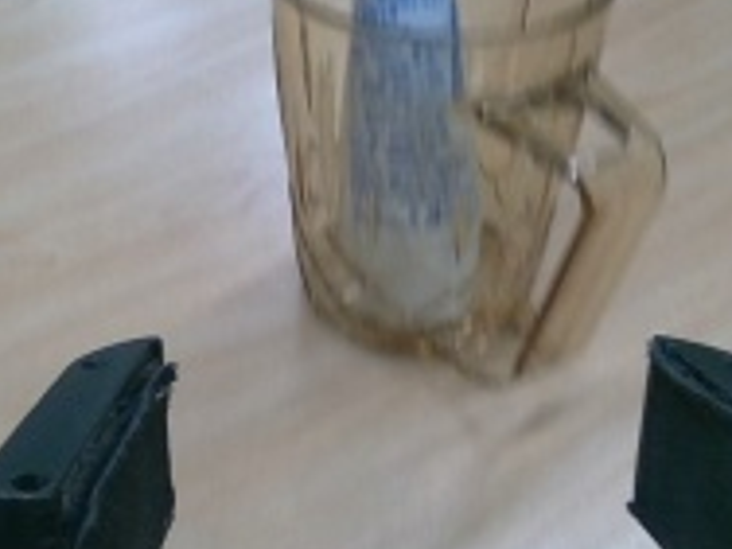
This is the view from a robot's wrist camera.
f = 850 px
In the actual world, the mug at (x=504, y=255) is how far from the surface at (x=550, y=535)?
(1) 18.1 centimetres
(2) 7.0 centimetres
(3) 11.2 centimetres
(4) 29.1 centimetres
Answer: 2
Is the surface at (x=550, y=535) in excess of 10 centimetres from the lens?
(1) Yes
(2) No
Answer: 1
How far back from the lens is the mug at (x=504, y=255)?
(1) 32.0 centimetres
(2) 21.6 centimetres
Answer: 2
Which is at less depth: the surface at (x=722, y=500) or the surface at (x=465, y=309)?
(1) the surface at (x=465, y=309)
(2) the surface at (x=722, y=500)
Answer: 2
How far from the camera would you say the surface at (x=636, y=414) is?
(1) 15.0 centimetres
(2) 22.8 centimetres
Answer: 2
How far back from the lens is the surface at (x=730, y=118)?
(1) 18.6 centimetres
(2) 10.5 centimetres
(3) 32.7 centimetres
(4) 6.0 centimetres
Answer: 3
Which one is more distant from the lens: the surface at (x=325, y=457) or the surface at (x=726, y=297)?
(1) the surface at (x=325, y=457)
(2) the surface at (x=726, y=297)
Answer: 2
